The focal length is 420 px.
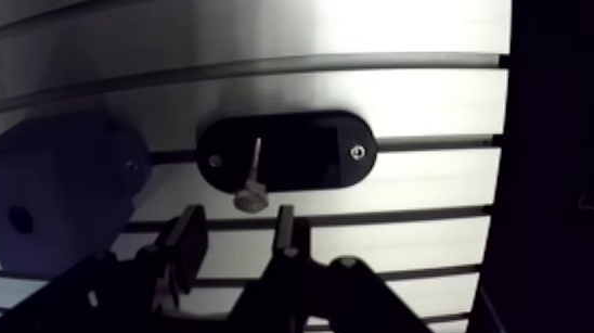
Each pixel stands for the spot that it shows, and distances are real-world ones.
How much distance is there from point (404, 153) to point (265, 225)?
3.97 inches

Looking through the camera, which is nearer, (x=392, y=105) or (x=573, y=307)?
(x=392, y=105)

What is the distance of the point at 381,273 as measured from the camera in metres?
0.29

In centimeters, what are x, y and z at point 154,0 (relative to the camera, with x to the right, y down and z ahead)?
(-8.0, -9.3, 21.0)

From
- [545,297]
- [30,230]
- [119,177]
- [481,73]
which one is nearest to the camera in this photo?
[30,230]

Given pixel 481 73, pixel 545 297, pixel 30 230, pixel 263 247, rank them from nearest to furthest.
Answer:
pixel 30 230, pixel 481 73, pixel 263 247, pixel 545 297

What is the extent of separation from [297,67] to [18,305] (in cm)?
18.2

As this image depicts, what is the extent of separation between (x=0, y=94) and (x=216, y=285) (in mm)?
211

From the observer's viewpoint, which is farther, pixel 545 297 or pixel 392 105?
pixel 545 297

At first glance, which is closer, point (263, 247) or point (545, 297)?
point (263, 247)

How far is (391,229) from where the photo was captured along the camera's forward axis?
0.868 feet

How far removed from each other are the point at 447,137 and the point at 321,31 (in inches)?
3.94

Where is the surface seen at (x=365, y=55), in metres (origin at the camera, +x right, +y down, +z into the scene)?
(0.038, -0.062, 0.226)

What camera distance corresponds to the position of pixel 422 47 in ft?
0.70

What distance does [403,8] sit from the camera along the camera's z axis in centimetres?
20.6

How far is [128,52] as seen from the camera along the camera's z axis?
222 millimetres

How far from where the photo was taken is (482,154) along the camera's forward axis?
0.24 m

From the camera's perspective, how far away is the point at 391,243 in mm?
269

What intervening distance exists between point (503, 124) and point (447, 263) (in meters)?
0.11

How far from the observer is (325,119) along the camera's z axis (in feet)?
0.74

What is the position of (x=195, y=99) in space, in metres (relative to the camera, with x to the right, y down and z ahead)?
(-0.058, -0.039, 0.233)

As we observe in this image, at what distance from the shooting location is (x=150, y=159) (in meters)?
0.25

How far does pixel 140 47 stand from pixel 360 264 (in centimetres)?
17.5
